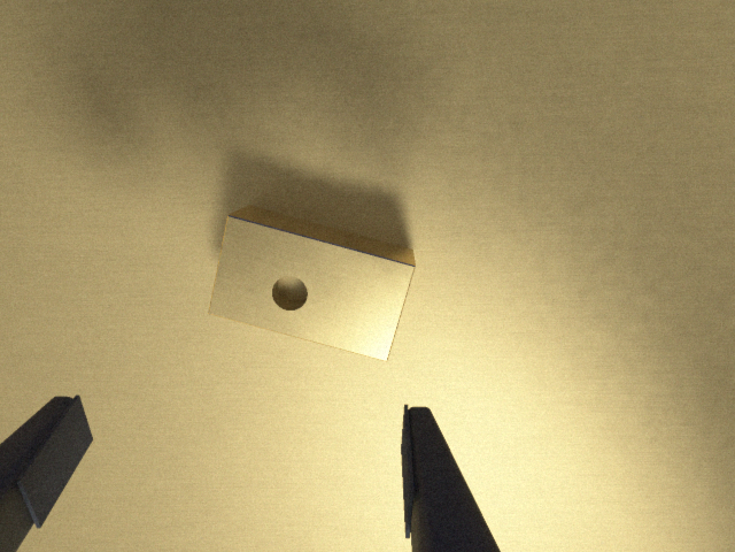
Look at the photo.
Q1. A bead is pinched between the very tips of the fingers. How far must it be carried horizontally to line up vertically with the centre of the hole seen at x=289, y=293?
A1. 1.9 centimetres

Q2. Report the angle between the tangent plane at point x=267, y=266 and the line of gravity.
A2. 90 deg

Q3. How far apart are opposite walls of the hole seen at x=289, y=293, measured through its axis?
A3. 1.4 centimetres

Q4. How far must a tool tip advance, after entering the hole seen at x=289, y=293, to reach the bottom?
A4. 1.1 centimetres

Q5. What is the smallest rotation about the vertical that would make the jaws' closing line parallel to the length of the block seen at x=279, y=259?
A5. 13 deg

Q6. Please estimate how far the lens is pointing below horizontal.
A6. 76 deg

